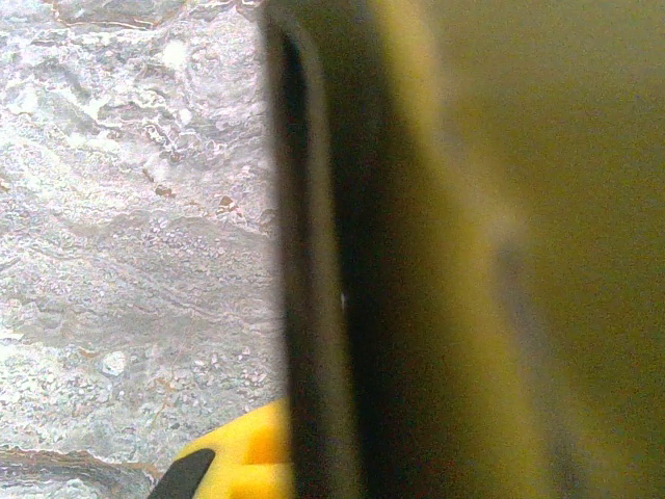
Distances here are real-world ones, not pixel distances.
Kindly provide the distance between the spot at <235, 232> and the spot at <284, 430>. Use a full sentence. The vector from the spot at <235, 232> to the spot at <284, 430> has a length of 5.1 inches.
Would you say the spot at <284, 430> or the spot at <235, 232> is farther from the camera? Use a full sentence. In terms of distance to the camera, between the spot at <284, 430> and the spot at <235, 232> the larger belongs to the spot at <235, 232>.
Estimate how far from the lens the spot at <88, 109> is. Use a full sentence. In camera coordinates, the spot at <88, 109> has a depth of 9.0 inches.
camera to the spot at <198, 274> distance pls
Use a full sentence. The spot at <198, 274> sits 7.2 inches from the camera.
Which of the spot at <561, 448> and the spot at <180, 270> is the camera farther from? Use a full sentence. Between the spot at <180, 270> and the spot at <561, 448>, the one that lies farther from the camera is the spot at <180, 270>.
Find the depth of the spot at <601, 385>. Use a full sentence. The spot at <601, 385> is at a depth of 5.3 inches.
